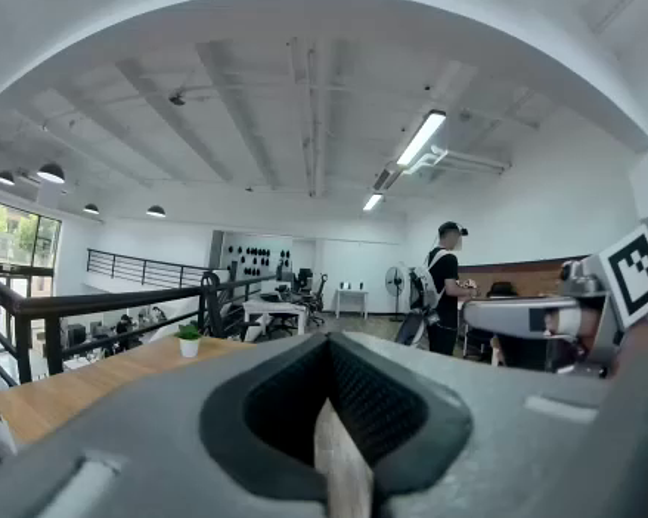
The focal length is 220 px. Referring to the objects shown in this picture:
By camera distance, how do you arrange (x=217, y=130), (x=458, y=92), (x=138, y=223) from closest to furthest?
(x=458, y=92), (x=217, y=130), (x=138, y=223)

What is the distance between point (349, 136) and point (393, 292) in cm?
438.4

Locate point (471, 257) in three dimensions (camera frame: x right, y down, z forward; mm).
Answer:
(2624, 36, 3557)

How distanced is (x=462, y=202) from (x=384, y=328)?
3.20 meters

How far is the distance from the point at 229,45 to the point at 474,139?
3511 mm

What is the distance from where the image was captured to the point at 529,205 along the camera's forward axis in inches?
87.89

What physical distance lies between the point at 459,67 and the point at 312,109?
190.9 cm

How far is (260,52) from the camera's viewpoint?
1.86 meters

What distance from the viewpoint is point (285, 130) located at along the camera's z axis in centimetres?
352.5

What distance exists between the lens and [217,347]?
1246 mm

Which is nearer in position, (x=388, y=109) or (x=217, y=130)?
(x=388, y=109)

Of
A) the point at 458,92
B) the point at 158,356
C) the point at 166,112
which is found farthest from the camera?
the point at 166,112

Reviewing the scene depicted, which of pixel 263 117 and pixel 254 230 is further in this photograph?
pixel 254 230

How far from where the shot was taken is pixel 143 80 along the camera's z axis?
2.12m

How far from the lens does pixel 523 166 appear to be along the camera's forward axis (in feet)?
7.32

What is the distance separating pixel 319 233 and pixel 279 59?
15.078ft

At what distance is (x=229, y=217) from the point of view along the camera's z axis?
6.15 meters

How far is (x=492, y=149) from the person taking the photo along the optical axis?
2692 millimetres

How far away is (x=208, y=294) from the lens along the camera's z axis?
5.413 feet

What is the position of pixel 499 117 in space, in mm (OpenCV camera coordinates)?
(1999, -1528, 1790)

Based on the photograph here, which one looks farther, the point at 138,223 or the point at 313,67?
the point at 138,223

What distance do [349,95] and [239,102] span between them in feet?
5.61

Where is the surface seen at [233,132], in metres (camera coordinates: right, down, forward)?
(-1.790, -2.445, 3.745)
